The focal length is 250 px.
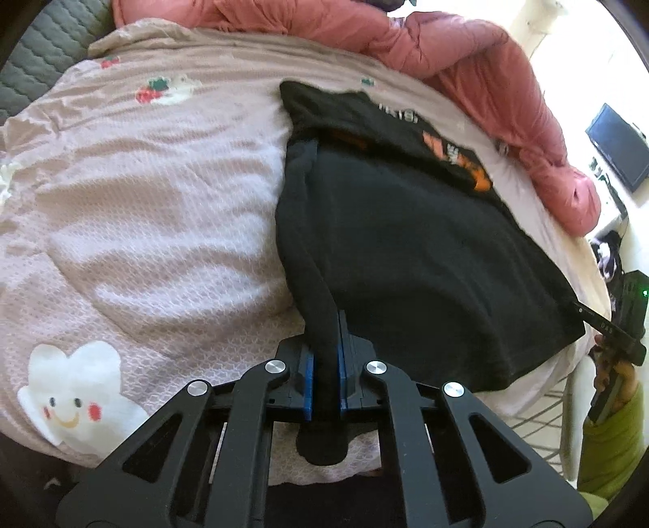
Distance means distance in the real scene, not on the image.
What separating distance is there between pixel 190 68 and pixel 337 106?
0.863ft

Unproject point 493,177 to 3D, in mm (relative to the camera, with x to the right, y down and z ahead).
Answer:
(376, -184, 445)

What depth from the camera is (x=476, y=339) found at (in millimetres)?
150

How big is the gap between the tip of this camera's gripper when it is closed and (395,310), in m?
0.043

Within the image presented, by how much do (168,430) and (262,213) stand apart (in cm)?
14.1

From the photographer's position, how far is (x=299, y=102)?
10.99 inches

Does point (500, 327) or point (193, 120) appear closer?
point (500, 327)

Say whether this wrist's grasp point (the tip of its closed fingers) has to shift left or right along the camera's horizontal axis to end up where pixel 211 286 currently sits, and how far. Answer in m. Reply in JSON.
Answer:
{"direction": "left", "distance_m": 0.058}

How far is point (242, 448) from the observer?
0.043 metres

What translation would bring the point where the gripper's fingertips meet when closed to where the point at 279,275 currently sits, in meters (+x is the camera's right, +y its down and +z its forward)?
(-0.026, -0.026, 0.011)

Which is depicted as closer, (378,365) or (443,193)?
(378,365)

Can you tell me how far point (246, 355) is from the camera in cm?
11.1

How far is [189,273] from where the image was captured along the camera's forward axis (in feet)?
0.387

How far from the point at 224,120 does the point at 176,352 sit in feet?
0.822

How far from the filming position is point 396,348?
0.132 metres

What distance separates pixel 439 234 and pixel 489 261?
0.254ft

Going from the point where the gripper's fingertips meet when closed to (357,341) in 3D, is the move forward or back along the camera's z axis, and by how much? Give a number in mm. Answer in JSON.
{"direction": "back", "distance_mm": 37}

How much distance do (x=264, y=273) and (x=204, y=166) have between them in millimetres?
96

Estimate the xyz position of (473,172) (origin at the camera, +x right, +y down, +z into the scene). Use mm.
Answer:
(247, -145, 344)

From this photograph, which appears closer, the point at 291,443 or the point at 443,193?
the point at 291,443

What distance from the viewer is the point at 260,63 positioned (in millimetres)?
359

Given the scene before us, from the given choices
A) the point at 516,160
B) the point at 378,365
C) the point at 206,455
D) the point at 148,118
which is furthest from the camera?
the point at 516,160

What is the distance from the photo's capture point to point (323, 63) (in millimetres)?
439

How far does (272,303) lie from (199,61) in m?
0.449

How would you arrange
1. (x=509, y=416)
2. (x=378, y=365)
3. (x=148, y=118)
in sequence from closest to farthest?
(x=378, y=365), (x=509, y=416), (x=148, y=118)

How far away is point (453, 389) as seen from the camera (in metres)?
0.062

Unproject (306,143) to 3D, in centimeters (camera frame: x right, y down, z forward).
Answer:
(-1.8, -11.4, 22.7)
